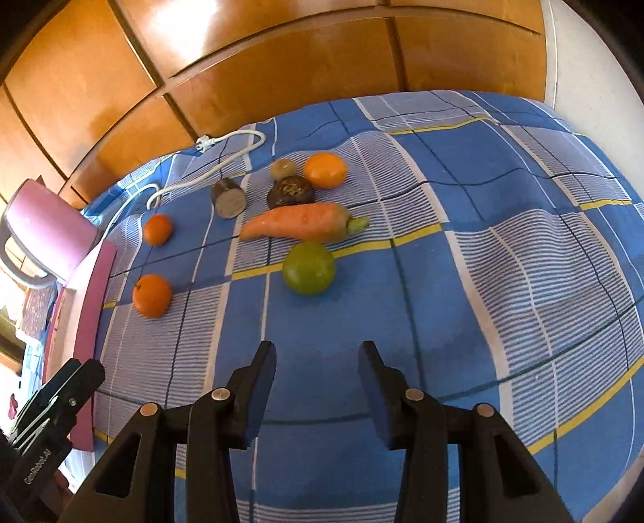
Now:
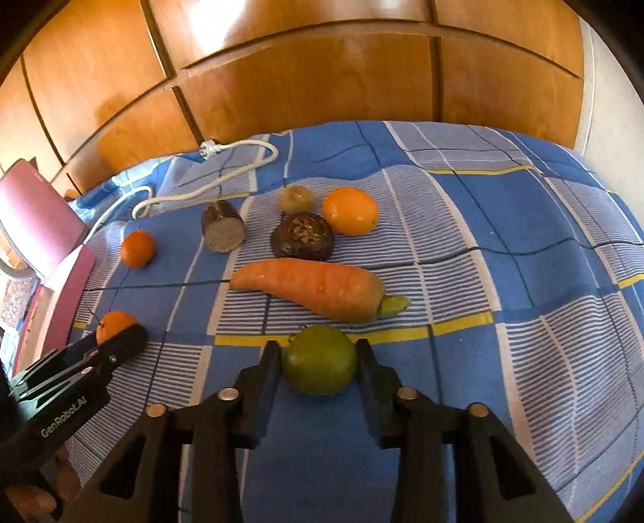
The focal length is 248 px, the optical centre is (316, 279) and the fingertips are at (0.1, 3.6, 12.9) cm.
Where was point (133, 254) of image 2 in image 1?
[156, 232]
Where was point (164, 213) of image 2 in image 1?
[174, 200]
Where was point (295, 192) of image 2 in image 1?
[282, 163]
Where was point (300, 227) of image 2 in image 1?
[287, 186]
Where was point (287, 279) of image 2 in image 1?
[280, 221]
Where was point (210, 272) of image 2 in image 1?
[222, 233]
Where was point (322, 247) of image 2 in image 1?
[305, 197]
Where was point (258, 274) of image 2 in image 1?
[260, 223]
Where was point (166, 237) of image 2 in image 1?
[181, 215]
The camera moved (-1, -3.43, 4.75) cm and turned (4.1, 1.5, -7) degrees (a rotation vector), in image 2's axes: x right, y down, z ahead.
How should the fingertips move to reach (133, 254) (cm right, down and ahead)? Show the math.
Same point in image 1: (156, 232)
Lens distortion: too large to triangulate
Depth by eye ≈ 18.2 cm
Right of the camera ≈ -17.0 cm
Down from the camera ≈ -2.3 cm
Offset = (right, down, depth) - fingertips = (-17.0, -2.3, 18.2) - (0.1, 3.6, 12.9) = (-17.1, -5.9, 5.3) cm
Would closing now pinch that exact spot? no
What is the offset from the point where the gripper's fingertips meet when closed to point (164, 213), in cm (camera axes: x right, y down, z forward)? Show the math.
Same point in image 1: (174, 200)
Lens distortion: too large to triangulate
Depth by eye ≈ 23.1 cm
Right of the camera ≈ -17.1 cm
Down from the camera ≈ -7.4 cm
Offset = (right, down, depth) - fingertips = (-17.1, -7.4, 23.1) - (0.1, 3.6, 12.9) = (-17.2, -11.0, 10.2) cm
Would closing now pinch that exact spot? no
